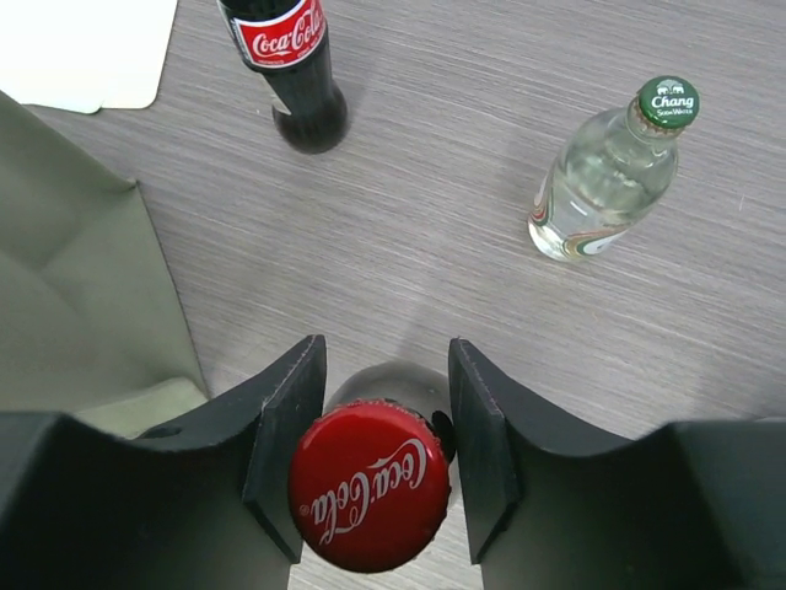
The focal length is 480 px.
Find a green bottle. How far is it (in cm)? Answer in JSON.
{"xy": [609, 175], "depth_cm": 25.2}
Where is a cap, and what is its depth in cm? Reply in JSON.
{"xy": [667, 101], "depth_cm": 21.4}
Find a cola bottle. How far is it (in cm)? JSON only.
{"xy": [279, 36], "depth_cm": 27.4}
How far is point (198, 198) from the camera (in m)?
0.397
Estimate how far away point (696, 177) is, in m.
0.382
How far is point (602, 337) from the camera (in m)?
0.358
